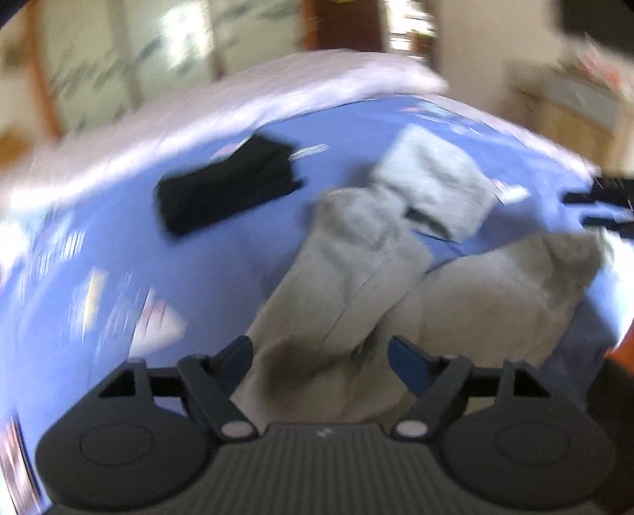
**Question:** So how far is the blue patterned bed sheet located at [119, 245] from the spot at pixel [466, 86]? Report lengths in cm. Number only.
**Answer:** 211.5

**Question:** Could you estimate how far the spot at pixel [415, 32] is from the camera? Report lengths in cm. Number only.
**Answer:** 207.3

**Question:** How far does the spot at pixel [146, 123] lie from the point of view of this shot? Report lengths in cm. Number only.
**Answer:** 83.3

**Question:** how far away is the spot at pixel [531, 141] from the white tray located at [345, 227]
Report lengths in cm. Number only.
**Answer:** Not in view.

